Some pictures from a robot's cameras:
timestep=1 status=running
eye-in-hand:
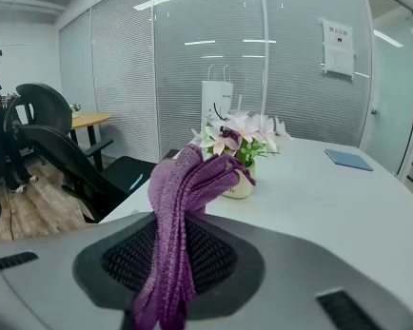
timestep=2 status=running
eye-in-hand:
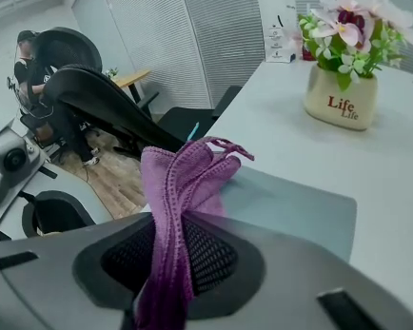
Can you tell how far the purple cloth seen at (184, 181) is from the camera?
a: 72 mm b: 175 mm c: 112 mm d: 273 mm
c

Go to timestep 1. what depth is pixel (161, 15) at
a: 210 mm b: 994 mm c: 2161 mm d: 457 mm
b

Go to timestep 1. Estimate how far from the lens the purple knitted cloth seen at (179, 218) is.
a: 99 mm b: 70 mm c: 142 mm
a

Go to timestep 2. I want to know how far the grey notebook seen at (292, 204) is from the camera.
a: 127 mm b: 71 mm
a

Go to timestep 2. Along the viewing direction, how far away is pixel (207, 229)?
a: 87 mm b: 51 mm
a

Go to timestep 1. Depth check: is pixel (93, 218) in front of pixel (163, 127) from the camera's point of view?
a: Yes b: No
a

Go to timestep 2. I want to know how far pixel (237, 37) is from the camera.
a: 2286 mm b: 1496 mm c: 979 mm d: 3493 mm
c

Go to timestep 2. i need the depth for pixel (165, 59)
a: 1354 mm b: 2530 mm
a

